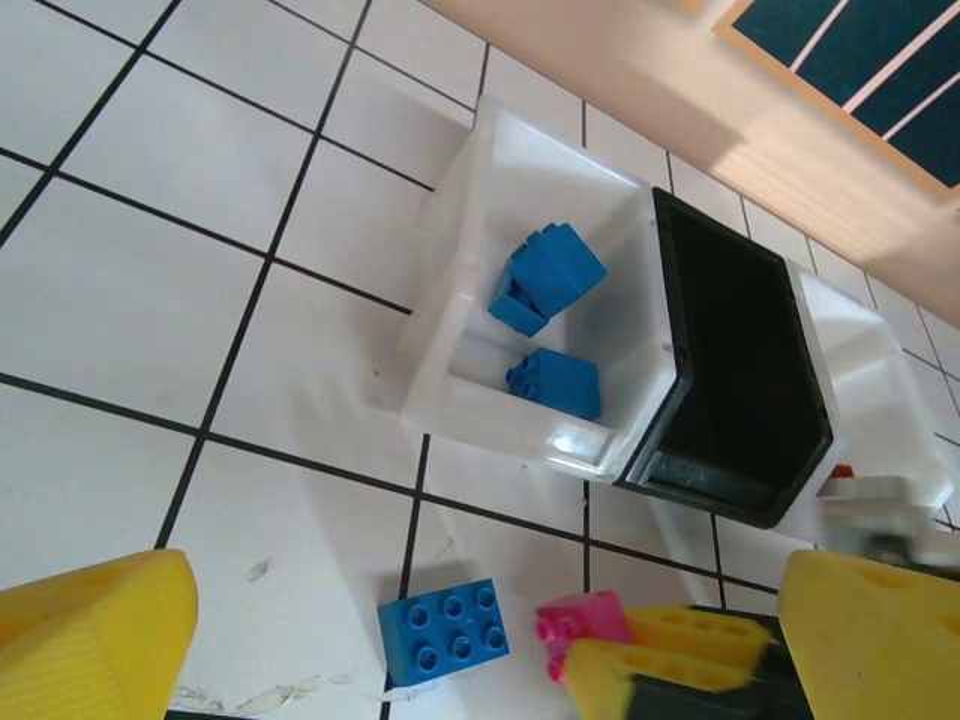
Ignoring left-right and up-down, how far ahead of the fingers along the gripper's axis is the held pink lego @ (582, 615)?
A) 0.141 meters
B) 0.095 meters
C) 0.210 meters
B

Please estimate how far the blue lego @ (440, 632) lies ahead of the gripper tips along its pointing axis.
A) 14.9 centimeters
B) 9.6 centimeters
B

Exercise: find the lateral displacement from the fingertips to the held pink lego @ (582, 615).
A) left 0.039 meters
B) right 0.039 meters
B

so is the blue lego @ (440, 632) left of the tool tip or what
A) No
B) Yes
B

